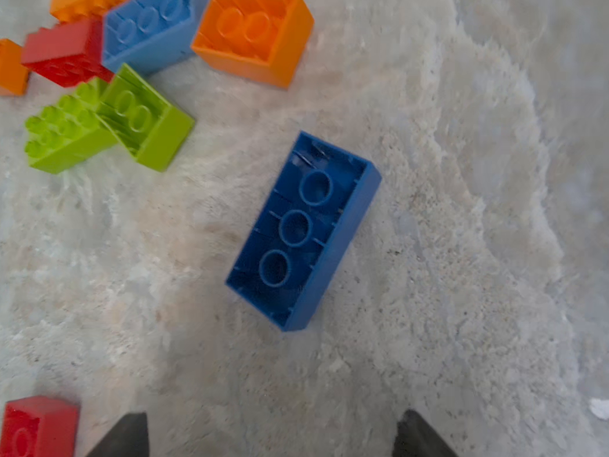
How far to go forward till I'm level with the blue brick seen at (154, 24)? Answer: 151 mm
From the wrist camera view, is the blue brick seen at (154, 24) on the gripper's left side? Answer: Yes
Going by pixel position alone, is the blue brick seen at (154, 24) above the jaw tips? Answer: Yes
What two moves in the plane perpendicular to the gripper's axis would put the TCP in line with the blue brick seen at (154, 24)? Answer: 60 mm to the left; 75 mm up
